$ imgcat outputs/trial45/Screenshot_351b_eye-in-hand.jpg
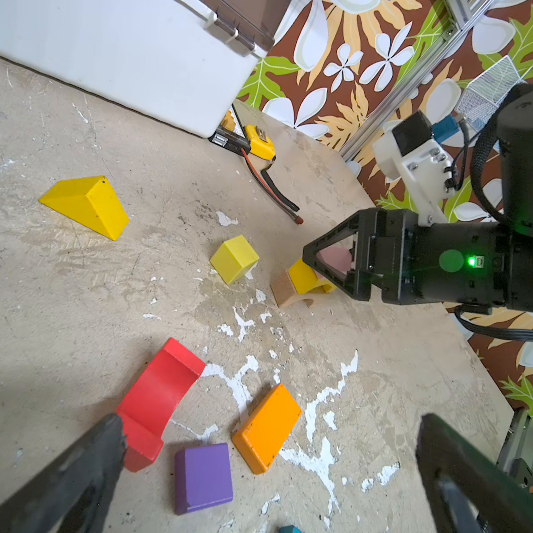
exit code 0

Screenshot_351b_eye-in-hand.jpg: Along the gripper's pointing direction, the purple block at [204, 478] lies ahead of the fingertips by four centimetres.
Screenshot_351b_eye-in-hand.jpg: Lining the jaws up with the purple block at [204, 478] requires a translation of four centimetres to the left and ten centimetres down.
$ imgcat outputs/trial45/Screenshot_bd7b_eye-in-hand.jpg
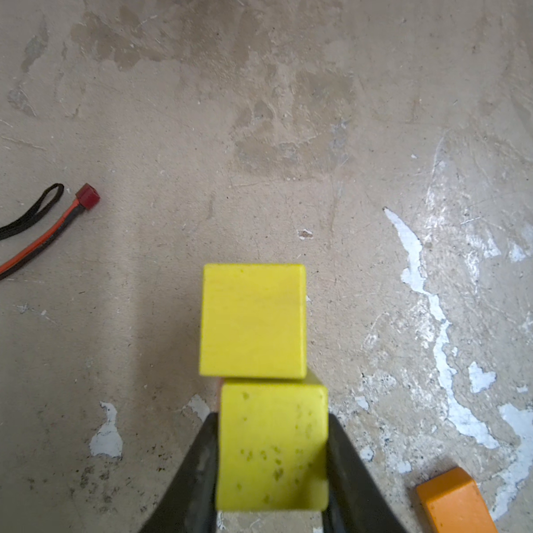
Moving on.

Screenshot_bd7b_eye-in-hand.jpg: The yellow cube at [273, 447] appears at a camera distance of eight centimetres.
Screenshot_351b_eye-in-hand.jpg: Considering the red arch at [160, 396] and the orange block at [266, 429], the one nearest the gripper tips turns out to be the red arch.
